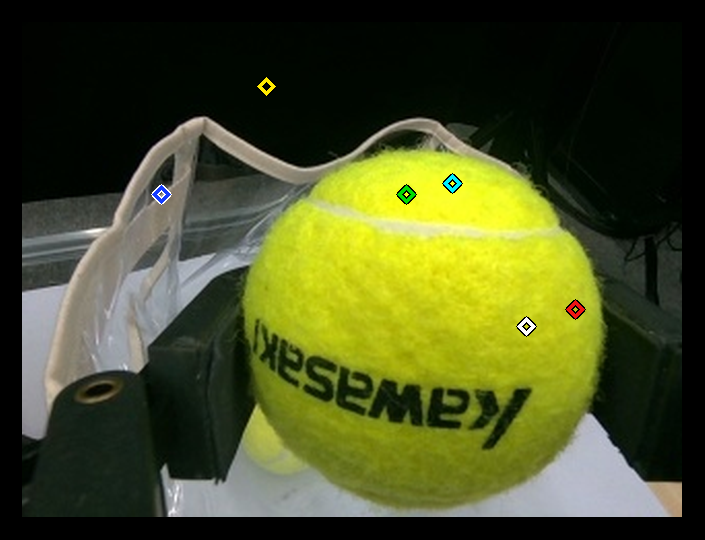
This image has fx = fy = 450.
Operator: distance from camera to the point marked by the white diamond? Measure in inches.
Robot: Looks like 2.5 inches.
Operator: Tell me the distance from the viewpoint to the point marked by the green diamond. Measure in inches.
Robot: I'd say 2.7 inches.
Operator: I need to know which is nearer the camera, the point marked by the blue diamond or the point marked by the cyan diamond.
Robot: The point marked by the cyan diamond, I think.
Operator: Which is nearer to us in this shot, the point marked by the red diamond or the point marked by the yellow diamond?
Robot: The nearer one is the point marked by the red diamond.
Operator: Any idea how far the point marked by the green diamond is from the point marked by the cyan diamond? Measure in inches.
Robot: 0.3 inches or so.
